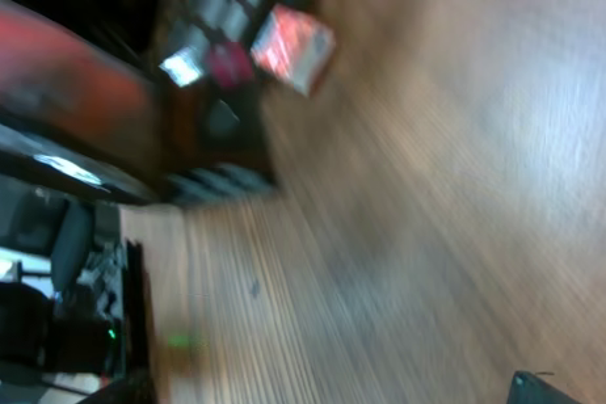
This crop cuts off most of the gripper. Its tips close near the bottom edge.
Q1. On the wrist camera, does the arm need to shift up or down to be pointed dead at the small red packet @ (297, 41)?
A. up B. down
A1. A. up

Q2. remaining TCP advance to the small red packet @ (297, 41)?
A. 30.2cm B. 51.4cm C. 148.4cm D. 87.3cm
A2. A. 30.2cm

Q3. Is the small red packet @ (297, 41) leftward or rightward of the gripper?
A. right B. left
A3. B. left

